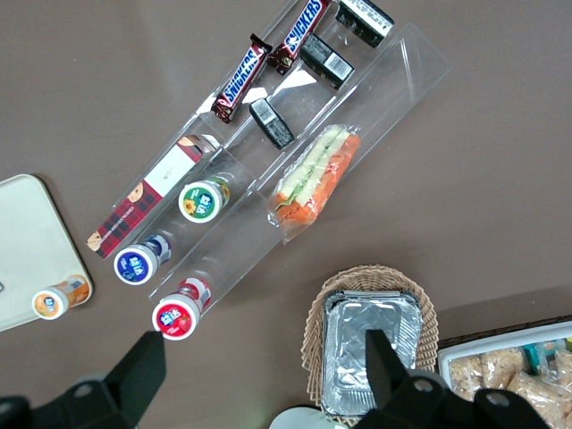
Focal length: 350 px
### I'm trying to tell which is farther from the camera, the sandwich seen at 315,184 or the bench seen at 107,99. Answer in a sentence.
Ranking the sandwich seen at 315,184 and the bench seen at 107,99 by depth, the farther comes out as the bench.

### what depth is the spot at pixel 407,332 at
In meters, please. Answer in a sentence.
From where the picture was taken, the spot at pixel 407,332 is about 0.580 m away.

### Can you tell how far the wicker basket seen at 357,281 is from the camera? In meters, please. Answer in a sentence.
Along the camera's viewing axis, the wicker basket seen at 357,281 is 0.608 m out.

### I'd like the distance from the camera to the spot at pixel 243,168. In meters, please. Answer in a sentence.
The camera is separated from the spot at pixel 243,168 by 0.608 m.

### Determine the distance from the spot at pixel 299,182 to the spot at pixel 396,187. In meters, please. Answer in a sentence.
A string stretched from the spot at pixel 299,182 to the spot at pixel 396,187 would measure 0.289 m.

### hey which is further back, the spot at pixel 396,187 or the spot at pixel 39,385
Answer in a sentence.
When the spot at pixel 396,187 and the spot at pixel 39,385 are compared by camera distance, the farther is the spot at pixel 39,385.

